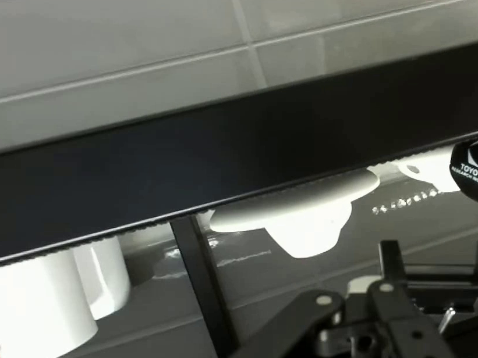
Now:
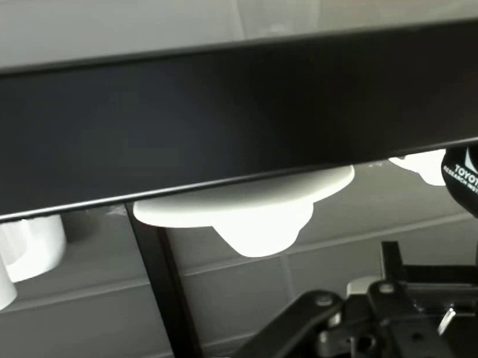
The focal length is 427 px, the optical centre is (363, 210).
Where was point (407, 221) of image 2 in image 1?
[427, 240]
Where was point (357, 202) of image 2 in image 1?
[380, 226]
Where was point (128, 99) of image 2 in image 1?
[223, 129]
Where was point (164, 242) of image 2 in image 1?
[213, 278]
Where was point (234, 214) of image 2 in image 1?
[295, 213]
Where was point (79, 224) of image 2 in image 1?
[139, 272]
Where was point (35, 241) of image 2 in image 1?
[107, 284]
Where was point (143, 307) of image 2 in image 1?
[197, 342]
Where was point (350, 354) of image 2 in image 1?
on the gripper
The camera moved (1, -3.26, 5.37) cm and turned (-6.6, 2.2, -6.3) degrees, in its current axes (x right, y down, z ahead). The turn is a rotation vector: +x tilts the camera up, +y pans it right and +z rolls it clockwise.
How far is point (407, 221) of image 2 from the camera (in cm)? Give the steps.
In image 1: (427, 240)
Lens distortion: small
Corrected for the turn = (427, 240) rotated by (6.6, -2.2, 6.3) degrees = (409, 197)
Shift in y = 197 - 221 = -24 px
Pixels from centre = 197 - 210 = -13 px
Depth = (focal length · move down - pixels from centre · move ahead) / shift = (427 · (-3.26) - (-13) · 5.37) / (-24) = (-1392.02 - (-69.81)) / (-24) = -1322.21 / (-24) = 55.1 cm
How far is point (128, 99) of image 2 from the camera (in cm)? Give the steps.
In image 1: (223, 129)
Lens distortion: small
Corrected for the turn = (223, 129) rotated by (6.6, -2.2, 6.3) degrees = (213, 59)
Shift in x = 213 - 128 = 85 px
Pixels from centre = 213 - 363 = -150 px
Depth = (focal length · move right - pixels from centre · move ahead) / shift = (427 · 1 - (-150) · 5.37) / 85 = (427 - (-805.5)) / 85 = 1232.5 / 85 = 14.5 cm
